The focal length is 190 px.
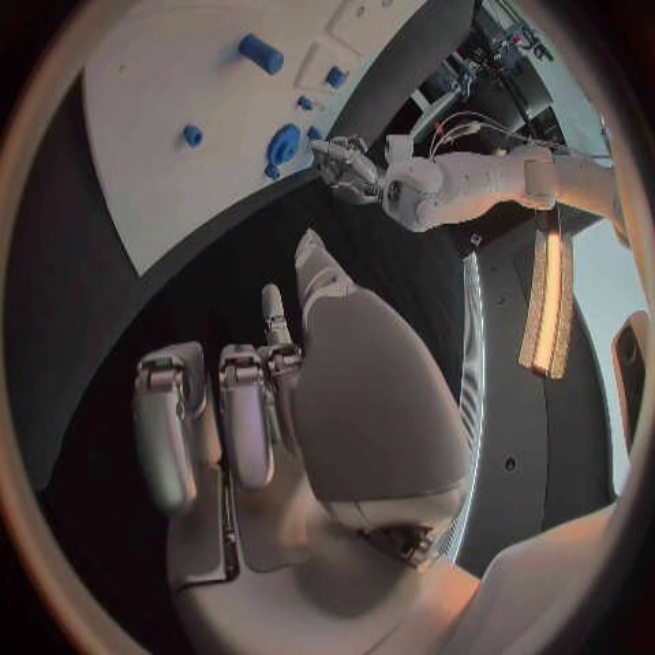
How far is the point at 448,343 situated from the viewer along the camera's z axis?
4.273 feet

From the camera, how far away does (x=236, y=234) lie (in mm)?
324

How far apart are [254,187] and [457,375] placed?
5.630 feet

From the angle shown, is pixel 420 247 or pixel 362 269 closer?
pixel 362 269

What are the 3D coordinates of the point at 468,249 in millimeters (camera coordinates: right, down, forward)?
(2051, -873, 2008)

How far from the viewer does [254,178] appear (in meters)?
0.240

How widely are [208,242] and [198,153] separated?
0.171m

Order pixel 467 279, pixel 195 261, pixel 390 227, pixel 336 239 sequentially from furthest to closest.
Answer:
pixel 467 279 > pixel 390 227 > pixel 336 239 > pixel 195 261

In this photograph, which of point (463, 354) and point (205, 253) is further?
point (463, 354)

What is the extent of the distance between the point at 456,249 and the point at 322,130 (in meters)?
2.610

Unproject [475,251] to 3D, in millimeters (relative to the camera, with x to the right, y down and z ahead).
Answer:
(2164, -849, 1982)

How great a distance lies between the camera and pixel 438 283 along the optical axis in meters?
1.441

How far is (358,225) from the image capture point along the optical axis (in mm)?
1061

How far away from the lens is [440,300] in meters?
1.377

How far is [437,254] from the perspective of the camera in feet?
5.192

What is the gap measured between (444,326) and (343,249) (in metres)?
1.021

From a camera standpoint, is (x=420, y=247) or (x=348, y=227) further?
(x=420, y=247)

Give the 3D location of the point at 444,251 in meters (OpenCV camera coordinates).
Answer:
(1.352, -0.667, 1.715)

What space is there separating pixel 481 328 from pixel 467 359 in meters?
0.346

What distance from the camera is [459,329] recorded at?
1.471 meters

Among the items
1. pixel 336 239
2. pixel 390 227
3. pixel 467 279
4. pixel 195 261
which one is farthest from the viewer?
pixel 467 279

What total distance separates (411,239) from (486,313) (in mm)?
1067

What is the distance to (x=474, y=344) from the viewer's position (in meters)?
1.381
